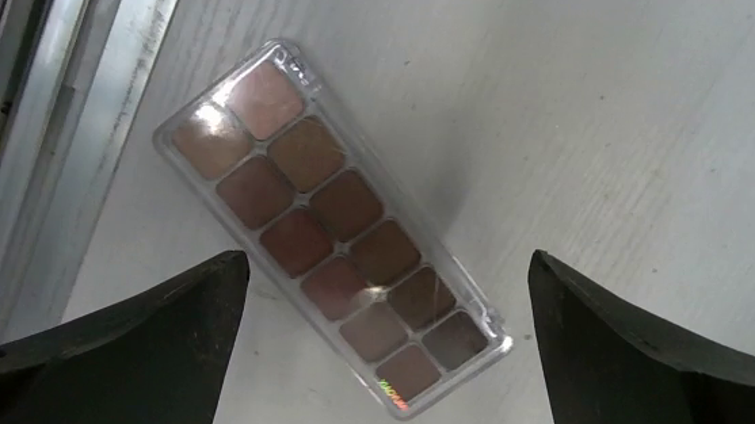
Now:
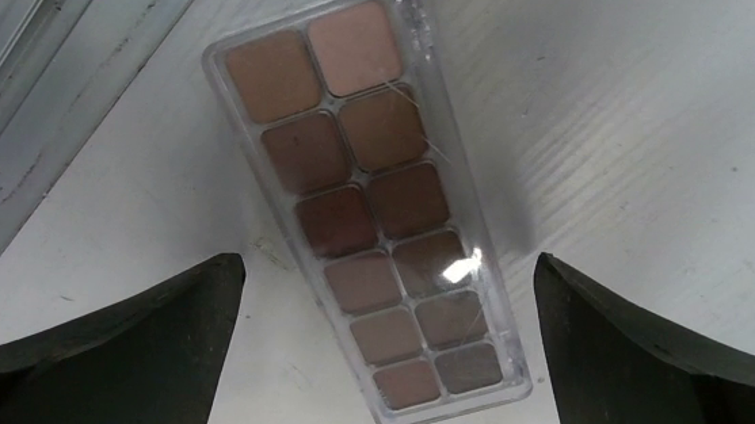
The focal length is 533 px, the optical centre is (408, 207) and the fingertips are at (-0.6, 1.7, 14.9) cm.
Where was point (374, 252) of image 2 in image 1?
[335, 258]
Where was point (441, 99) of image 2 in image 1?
[342, 116]
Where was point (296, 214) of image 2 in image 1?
[262, 245]
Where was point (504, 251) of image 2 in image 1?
[442, 226]
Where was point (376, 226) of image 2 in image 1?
[329, 236]
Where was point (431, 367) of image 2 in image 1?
[422, 349]
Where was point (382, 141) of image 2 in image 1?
[308, 164]
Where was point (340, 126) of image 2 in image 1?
[273, 162]
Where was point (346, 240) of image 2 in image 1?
[309, 254]
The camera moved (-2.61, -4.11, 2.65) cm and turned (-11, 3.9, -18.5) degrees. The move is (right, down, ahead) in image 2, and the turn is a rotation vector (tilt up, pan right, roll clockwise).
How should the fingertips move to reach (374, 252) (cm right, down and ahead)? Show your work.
Match in image 1: (335, 258)
Lens distortion: small
With the camera's turn undone = (335, 258) rotated by (11, -3.9, 18.5) degrees = (302, 125)
Disparity in y = 125 - 252 = -127 px
Pixels from centre = 125 - 207 = -82 px
Depth = (focal length * move down - pixels from centre * move ahead) / disparity = (533 * (-4.11) - (-82) * 2.65) / (-127) = (-2190.63 - (-217.3)) / (-127) = -1973.33 / (-127) = 15.5 cm
Right of the camera = (x - centre x) * depth / focal length = (374 - 408) * 15.5 / 533 = -1.0 cm
Down from the camera = (y - centre y) * depth / focal length = (252 - 207) * 15.5 / 533 = 1.3 cm
Offset = (right, down, depth) - fingertips = (-1.0, 1.3, 15.5) - (-0.6, 1.7, 14.9) = (-0.4, -0.4, 0.6) cm
Between the fingers? maybe
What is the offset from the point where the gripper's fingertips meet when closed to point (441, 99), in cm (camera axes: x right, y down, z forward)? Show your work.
Match in image 1: (342, 116)
Lens distortion: small
With the camera's turn undone = (342, 116) rotated by (11, -3.9, 18.5) degrees = (352, -18)
Disparity in y = -18 - 99 = -117 px
Pixels from centre = -18 - 207 = -225 px
Depth = (focal length * move down - pixels from centre * move ahead) / disparity = (533 * (-4.11) - (-225) * 2.65) / (-117) = (-2190.63 - (-596.25)) / (-117) = -1594.38 / (-117) = 13.6 cm
Right of the camera = (x - centre x) * depth / focal length = (441 - 408) * 13.6 / 533 = 0.8 cm
Down from the camera = (y - centre y) * depth / focal length = (99 - 207) * 13.6 / 533 = -2.8 cm
Offset = (right, down, depth) - fingertips = (0.8, -2.8, 13.6) - (-0.6, 1.7, 14.9) = (1.4, -4.5, -1.3) cm
Between the fingers? no
